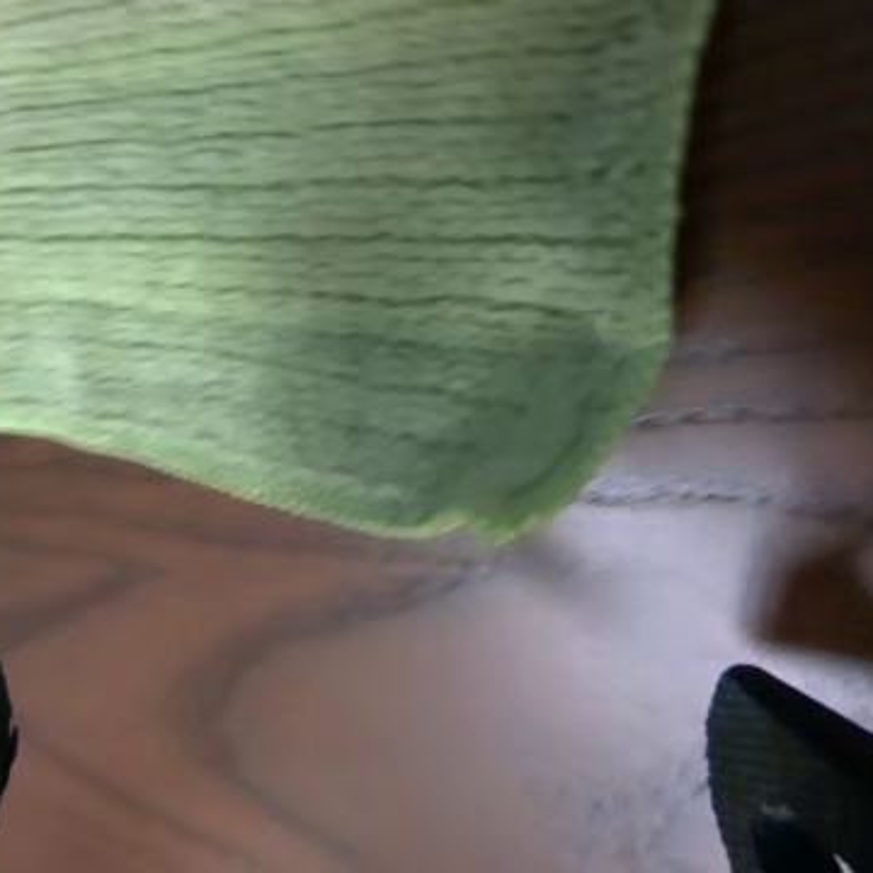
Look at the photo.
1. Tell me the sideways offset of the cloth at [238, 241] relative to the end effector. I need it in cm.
left 1.9
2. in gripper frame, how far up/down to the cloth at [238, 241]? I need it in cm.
up 4.6
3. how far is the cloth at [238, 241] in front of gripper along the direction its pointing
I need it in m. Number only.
0.060
